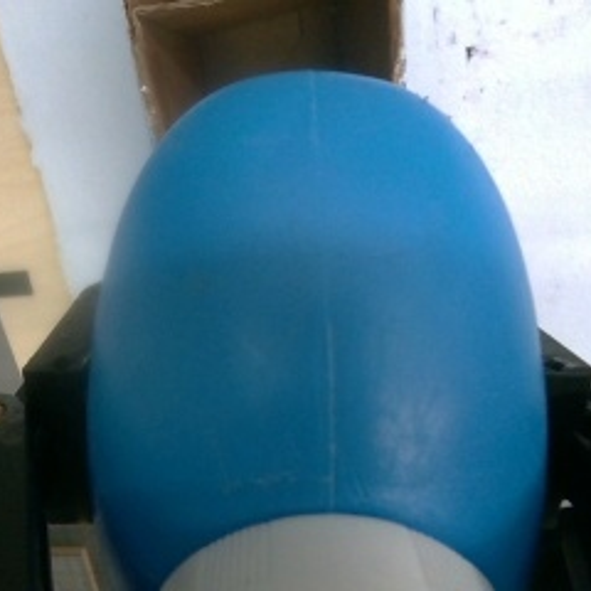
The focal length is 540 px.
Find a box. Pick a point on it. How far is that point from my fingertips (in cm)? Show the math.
Where the fingertips would meet: at (275, 331), depth ≈ 11.4 cm
Box: at (220, 55), depth ≈ 34.3 cm
Forward = object depth − fingertip depth = 34.3 − 11.4 = 22.9 cm
Right of the fingertips ≈ -1.6 cm
Down from the fingertips ≈ -16.3 cm
Straight-line distance = √(forward² + right² + down²) = √(22.9² + (-1.6)² + (-16.3)²) = 28.2 cm
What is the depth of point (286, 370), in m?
0.06
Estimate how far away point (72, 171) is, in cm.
39.2
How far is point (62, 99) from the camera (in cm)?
37.4
